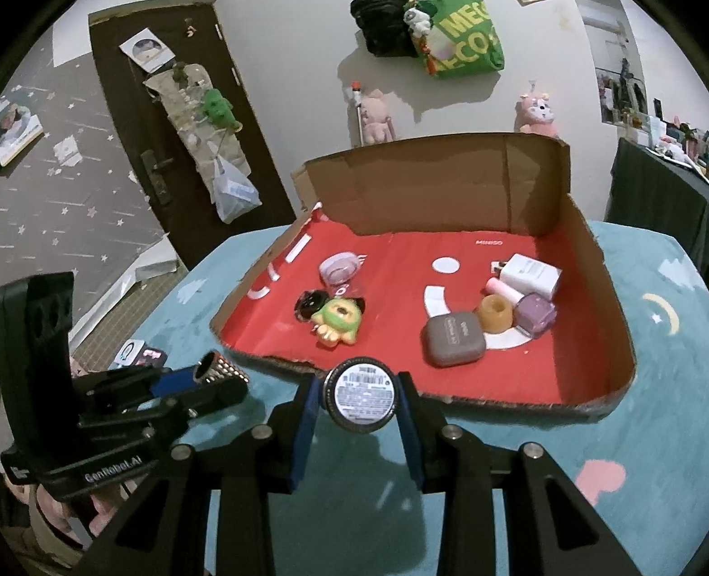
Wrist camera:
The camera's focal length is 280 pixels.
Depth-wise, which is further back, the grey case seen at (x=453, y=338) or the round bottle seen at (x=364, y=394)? grey case
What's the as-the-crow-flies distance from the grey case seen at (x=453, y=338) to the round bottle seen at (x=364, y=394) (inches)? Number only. 5.4
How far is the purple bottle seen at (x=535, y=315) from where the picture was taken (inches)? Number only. 8.1
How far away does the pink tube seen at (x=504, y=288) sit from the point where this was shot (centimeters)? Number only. 24.2
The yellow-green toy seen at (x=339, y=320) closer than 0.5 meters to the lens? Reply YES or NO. YES
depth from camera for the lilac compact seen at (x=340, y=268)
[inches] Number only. 13.4
